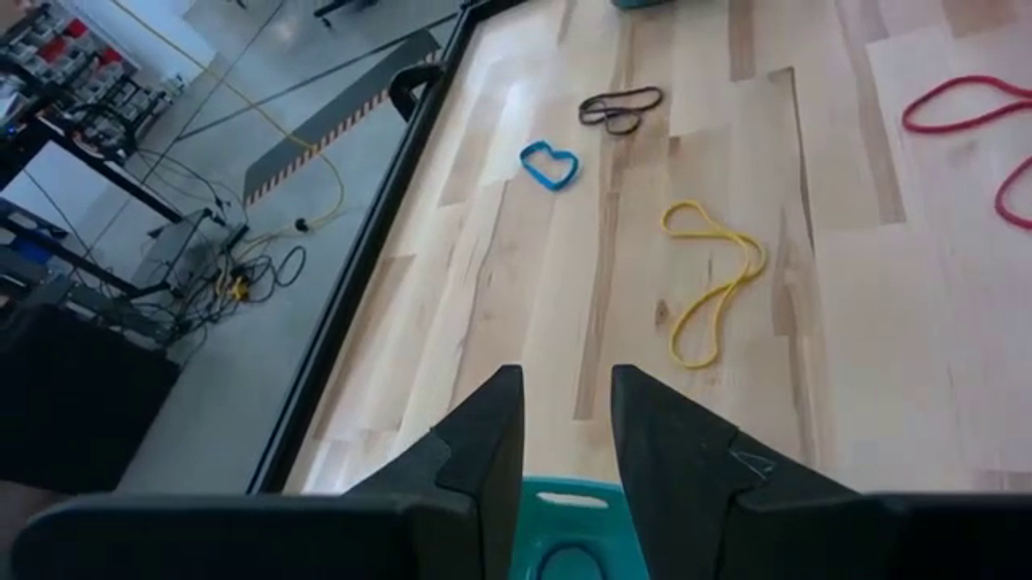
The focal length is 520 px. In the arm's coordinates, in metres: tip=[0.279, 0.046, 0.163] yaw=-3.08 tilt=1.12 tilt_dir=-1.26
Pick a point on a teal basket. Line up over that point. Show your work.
Teal basket: pixel (574, 545)
Going straight down, the gripper lands at: (728, 566)
Offset right in the image ≈ -0.071 m
Offset up in the image ≈ 0.017 m
Image right, in the arm's axes = (cos(yaw), sin(yaw)) = (cos(-3.08), sin(-3.08)) = (-0.998, -0.062)
Image up, in the arm's axes = (-sin(yaw), cos(yaw)) = (0.062, -0.998)
Move = offset right · image right + offset up · image up = -0.071 · (-0.998, -0.062) + 0.017 · (0.062, -0.998) = (0.072, -0.013) m
Goal = tip + move = (0.279, 0.046) + (0.072, -0.013) = (0.351, 0.033) m
Distance to move = √(0.072² + (-0.013)²) = 0.073 m
Lined up before the move (within 0.02 m)? 0.073 ≥ 0.02, so no
